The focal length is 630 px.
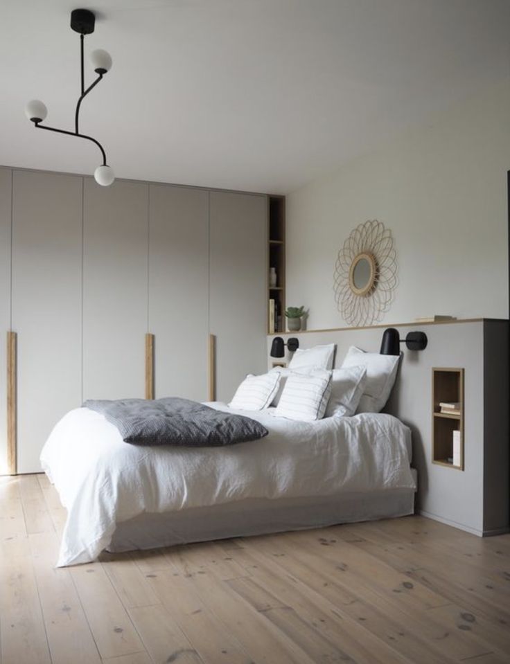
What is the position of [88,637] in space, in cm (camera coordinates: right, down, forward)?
(-58, 107, 221)

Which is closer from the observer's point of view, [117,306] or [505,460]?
[505,460]

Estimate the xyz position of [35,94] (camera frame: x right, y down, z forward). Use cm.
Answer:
(-129, -140, 374)

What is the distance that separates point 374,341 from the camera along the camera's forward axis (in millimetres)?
4305

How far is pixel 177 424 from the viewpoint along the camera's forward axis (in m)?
3.29

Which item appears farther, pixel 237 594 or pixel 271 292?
pixel 271 292

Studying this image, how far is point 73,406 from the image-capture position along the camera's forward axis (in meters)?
5.38

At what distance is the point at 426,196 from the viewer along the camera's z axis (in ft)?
14.0

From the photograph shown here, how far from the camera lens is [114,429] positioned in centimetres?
342

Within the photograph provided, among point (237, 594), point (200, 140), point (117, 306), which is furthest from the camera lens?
point (117, 306)

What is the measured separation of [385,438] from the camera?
3734mm

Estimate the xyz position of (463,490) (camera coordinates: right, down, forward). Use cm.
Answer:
(115, 88, 351)

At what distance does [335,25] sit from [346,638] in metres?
2.64

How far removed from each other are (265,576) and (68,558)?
3.03 feet

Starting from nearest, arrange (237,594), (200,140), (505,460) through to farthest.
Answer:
(237,594), (505,460), (200,140)

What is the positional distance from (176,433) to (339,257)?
2593 millimetres

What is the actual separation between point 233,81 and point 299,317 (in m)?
2.56

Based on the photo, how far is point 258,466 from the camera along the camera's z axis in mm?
3363

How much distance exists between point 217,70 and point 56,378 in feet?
9.79

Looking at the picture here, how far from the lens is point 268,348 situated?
6.07 meters

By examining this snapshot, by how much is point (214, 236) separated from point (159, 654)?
433 cm

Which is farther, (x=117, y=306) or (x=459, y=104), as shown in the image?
(x=117, y=306)

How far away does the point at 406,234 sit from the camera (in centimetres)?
445
